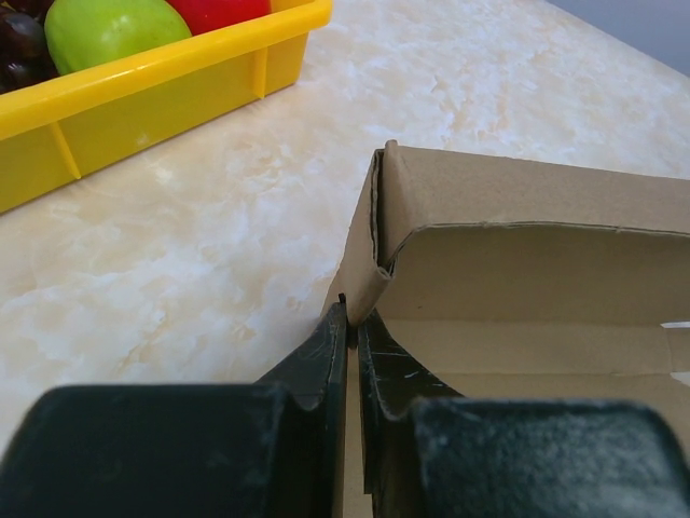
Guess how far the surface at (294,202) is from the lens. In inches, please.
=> 10.0
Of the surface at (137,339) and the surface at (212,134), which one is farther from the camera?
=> surface at (212,134)
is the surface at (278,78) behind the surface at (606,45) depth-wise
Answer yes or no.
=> No.
